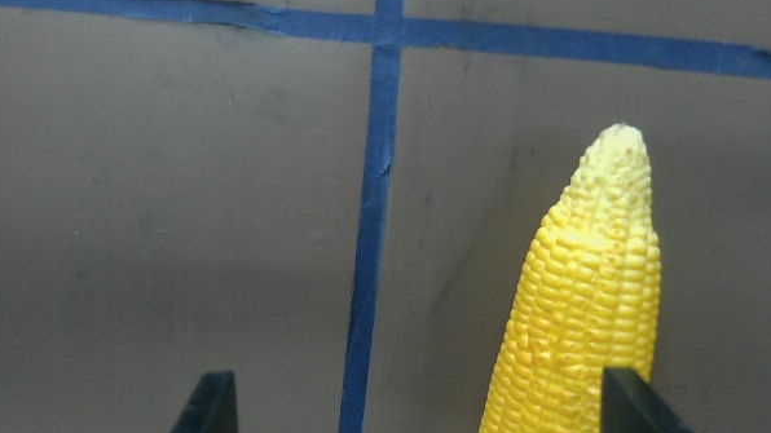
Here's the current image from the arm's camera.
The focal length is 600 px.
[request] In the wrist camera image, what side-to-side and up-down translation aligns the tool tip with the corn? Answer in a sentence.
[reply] The alignment correction needed for the corn in the end effector's frame is 53 millimeters to the right and 11 millimeters up.
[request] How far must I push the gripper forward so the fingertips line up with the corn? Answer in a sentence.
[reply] Along the tool axis, the corn sits beyond the tool tip by 20 millimeters.
